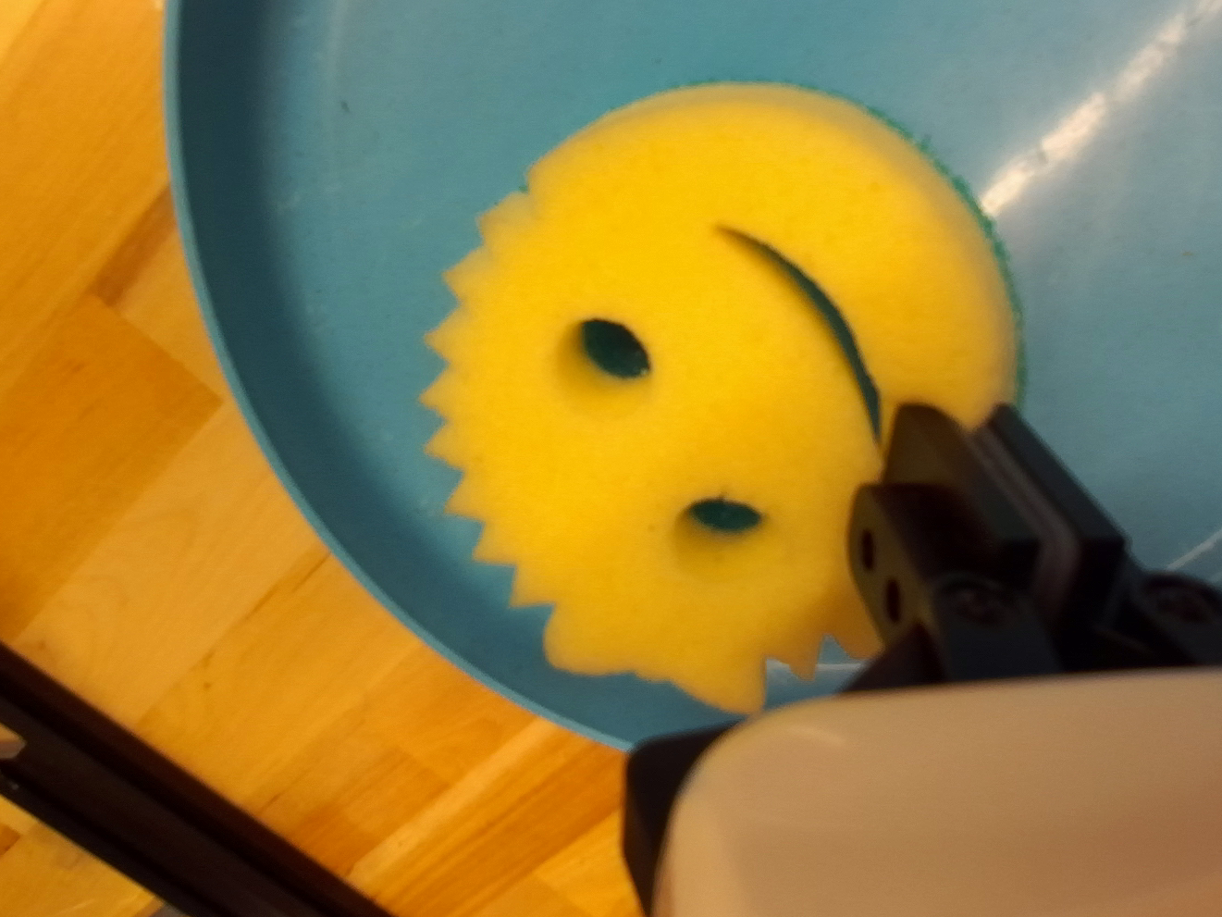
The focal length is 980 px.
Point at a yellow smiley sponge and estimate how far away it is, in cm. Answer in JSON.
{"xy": [733, 227], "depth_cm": 14.4}
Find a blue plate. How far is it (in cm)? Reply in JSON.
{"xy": [1195, 143], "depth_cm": 17.9}
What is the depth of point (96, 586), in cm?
23.5
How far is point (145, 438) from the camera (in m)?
0.217
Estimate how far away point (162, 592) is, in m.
0.235
